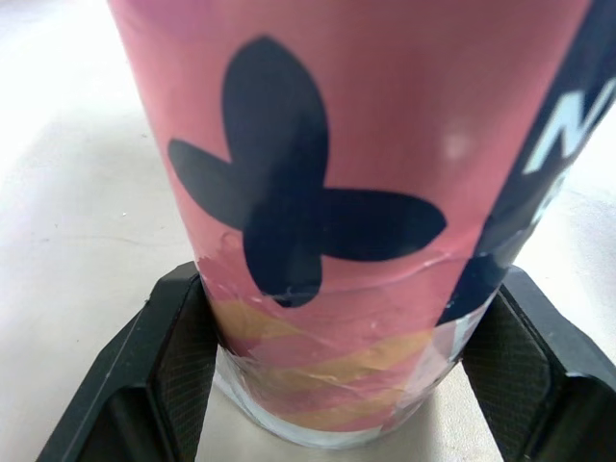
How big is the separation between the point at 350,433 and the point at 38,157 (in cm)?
16.6

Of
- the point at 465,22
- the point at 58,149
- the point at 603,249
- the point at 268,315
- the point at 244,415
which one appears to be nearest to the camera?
the point at 465,22

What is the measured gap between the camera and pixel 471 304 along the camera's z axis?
0.200 feet

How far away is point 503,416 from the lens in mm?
69

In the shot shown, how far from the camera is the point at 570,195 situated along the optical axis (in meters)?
0.145

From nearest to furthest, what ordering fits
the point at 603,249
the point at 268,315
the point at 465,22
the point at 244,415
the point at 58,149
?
1. the point at 465,22
2. the point at 268,315
3. the point at 244,415
4. the point at 603,249
5. the point at 58,149

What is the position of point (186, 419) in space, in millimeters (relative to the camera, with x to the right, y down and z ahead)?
(-22, 34, 68)

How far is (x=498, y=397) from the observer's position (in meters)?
0.071

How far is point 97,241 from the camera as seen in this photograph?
0.415 feet

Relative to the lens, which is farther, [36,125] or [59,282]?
[36,125]

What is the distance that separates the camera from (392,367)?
6.3cm

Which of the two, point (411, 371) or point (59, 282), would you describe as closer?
point (411, 371)

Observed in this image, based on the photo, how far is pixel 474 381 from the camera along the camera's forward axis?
0.261ft

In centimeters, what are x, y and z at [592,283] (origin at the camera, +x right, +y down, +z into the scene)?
(8.8, 1.7, 11.8)

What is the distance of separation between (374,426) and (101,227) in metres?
0.108

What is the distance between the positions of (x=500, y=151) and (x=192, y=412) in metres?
0.068

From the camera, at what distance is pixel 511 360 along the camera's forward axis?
0.066 metres

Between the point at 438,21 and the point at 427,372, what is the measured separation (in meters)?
0.057

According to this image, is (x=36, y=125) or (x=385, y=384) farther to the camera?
(x=36, y=125)

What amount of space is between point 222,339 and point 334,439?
0.112 feet

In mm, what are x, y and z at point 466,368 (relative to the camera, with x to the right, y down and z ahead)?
(34, 30, 82)

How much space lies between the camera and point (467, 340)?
73 mm
